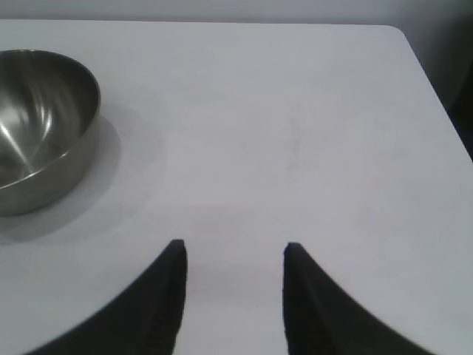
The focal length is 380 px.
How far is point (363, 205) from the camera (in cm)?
25.6
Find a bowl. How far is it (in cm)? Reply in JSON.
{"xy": [49, 92], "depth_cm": 28.1}
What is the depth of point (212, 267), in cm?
22.9
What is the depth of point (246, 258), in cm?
23.3
